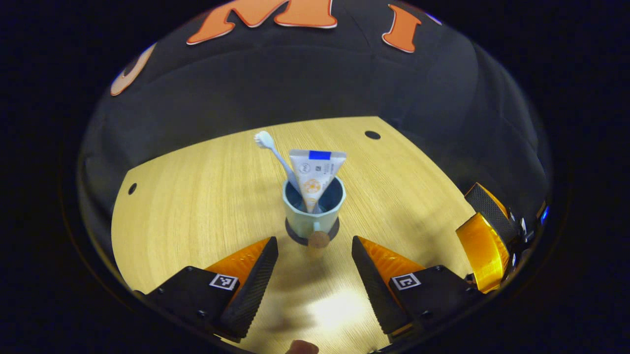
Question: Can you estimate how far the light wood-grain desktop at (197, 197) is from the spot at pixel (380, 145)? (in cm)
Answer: 49.4 centimetres.

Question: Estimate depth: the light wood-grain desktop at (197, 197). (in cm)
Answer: 27.3 centimetres.

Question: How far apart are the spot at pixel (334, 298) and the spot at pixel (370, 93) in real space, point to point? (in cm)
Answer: 62.2 centimetres.

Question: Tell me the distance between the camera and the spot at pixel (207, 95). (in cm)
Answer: 27.6 centimetres.

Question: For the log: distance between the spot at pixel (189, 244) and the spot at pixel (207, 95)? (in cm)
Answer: 39.9 centimetres.

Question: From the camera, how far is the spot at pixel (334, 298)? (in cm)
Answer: 17.8 centimetres.

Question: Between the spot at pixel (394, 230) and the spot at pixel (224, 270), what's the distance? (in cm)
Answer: 27.4 centimetres.

